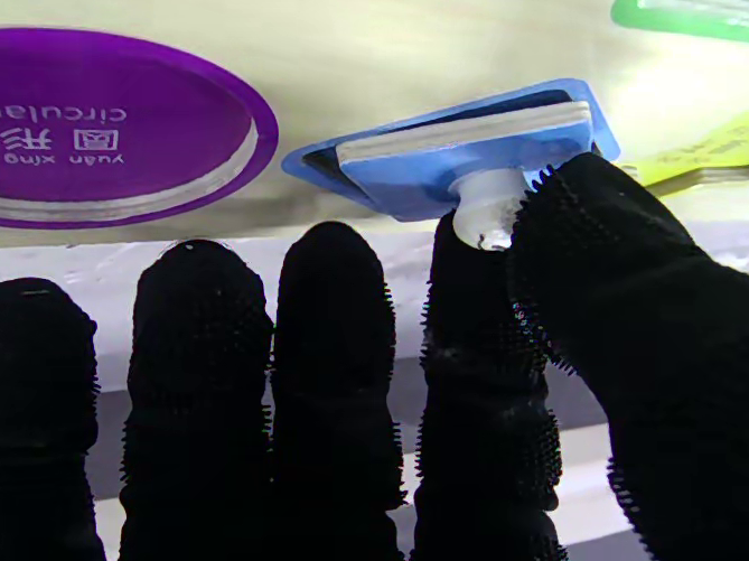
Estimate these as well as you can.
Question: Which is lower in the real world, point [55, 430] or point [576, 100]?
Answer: Point [576, 100].

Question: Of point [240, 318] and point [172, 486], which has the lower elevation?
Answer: Point [240, 318].

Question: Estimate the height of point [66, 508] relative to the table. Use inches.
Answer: 1.7 inches.

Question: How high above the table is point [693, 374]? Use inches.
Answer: 1.5 inches.

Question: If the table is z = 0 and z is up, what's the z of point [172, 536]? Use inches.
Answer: 1.9 inches.

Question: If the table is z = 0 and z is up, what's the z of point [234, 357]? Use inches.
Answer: 0.9 inches.

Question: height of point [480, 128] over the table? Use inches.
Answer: 0.0 inches.

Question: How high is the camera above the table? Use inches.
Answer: 1.4 inches.

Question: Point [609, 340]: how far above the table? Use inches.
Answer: 1.3 inches.

